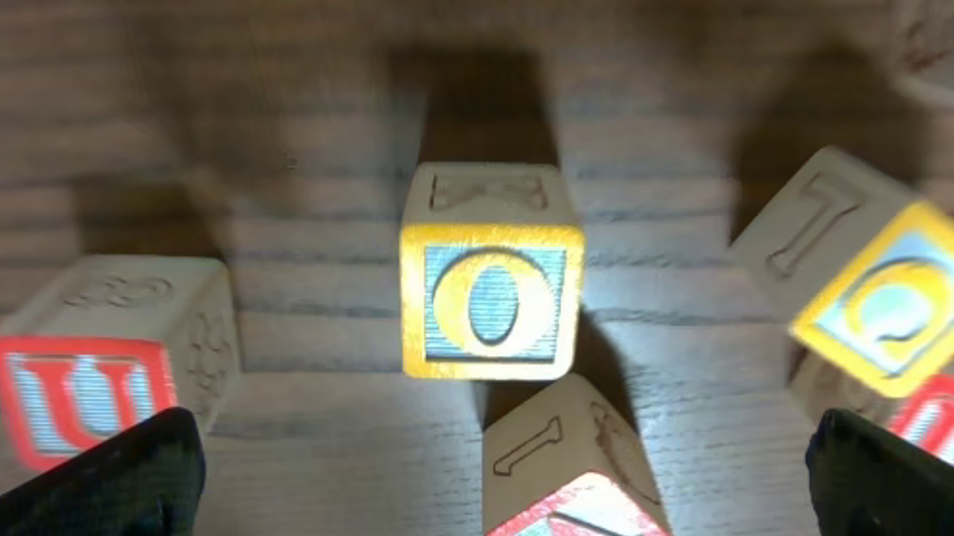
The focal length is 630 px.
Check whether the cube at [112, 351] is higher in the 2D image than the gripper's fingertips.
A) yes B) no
A
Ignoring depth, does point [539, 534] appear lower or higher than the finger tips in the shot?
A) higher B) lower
B
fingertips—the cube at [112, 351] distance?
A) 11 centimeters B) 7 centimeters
B
